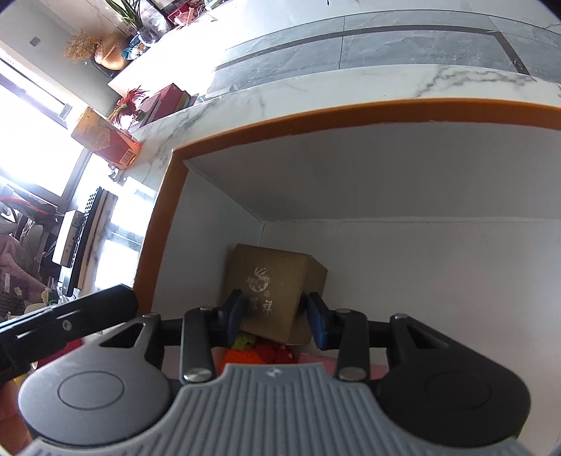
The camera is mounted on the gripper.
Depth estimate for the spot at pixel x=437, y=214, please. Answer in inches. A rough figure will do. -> About 6 in
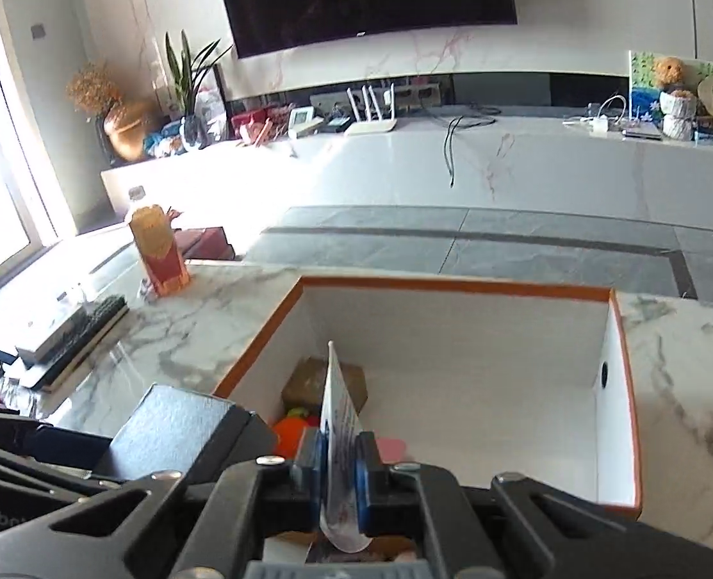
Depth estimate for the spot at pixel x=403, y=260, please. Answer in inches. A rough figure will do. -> About 61 in
